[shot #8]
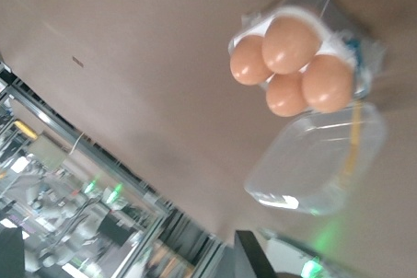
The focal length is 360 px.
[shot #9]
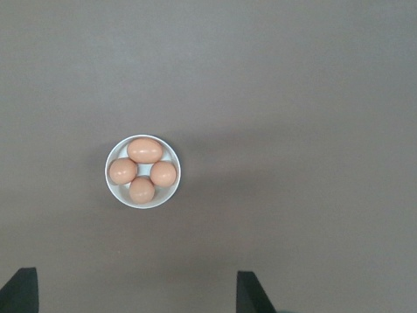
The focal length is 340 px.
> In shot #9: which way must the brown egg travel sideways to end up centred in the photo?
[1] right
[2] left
1
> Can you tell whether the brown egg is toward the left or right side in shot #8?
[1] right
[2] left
1
